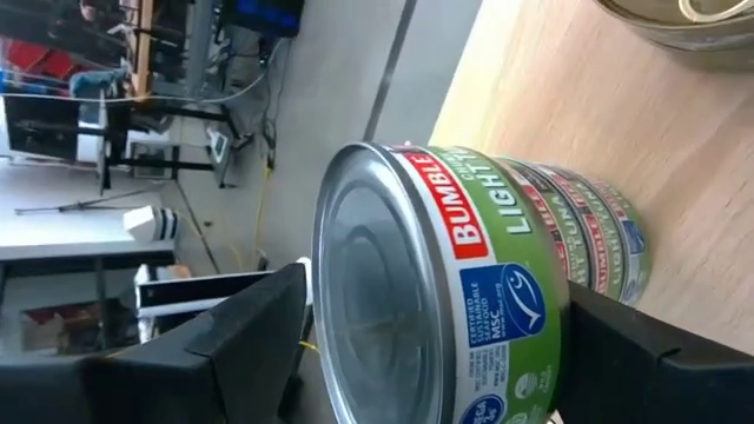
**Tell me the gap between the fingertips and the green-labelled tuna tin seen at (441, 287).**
~3.8 cm.

